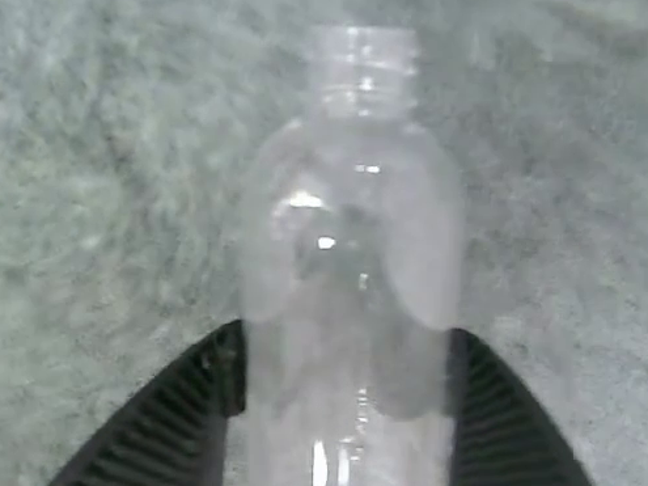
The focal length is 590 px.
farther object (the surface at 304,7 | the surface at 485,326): the surface at 485,326
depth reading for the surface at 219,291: 146 mm
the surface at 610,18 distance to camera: 137 mm
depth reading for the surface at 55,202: 138 mm
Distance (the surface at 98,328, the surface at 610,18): 142 mm
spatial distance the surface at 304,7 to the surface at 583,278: 97 mm
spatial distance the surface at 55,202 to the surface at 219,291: 43 mm
